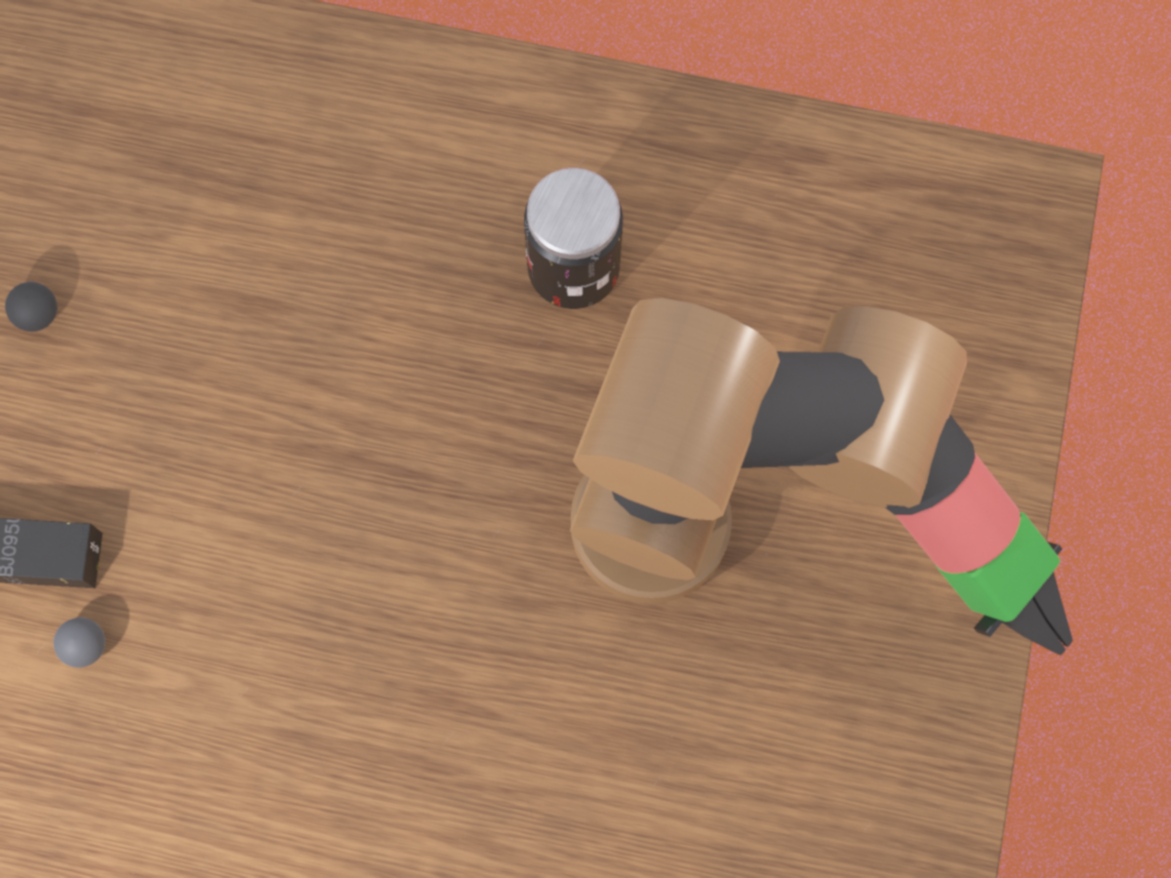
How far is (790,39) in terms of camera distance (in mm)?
2597

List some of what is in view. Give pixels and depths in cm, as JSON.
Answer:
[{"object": "ball", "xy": [30, 306], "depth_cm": 148.0}]

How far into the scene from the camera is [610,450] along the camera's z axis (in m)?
1.079

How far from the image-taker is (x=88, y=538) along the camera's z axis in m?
1.431

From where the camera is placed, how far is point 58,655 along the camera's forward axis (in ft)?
4.646

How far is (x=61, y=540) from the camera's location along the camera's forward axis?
4.691ft

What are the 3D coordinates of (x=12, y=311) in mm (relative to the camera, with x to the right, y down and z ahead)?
(-482, -107, 1483)

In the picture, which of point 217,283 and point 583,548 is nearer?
point 583,548

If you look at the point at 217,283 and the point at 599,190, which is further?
the point at 217,283

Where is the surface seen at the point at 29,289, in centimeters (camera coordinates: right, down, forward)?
(-46.8, -12.6, 148.4)

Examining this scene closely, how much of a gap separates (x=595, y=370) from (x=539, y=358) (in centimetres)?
5.0

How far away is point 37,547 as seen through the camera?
1428mm

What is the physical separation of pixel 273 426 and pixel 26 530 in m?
0.217

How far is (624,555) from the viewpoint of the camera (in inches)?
53.04

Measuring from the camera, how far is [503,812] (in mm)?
1415

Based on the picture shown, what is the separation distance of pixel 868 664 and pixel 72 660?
644 mm

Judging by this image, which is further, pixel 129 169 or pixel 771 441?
pixel 129 169

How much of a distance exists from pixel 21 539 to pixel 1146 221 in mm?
1717
